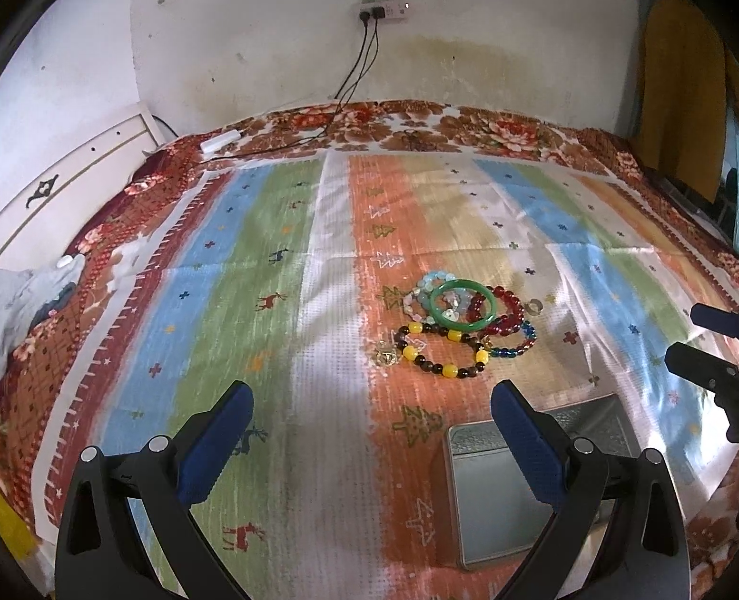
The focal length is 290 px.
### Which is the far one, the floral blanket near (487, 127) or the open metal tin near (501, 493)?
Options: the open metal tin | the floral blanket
the floral blanket

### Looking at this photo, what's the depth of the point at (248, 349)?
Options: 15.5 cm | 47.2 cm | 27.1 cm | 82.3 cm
27.1 cm

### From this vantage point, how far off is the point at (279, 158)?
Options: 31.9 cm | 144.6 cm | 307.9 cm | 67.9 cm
67.9 cm

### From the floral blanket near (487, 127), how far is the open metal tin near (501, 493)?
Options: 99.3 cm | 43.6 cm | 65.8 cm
99.3 cm

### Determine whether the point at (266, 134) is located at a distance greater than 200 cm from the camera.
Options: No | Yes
No

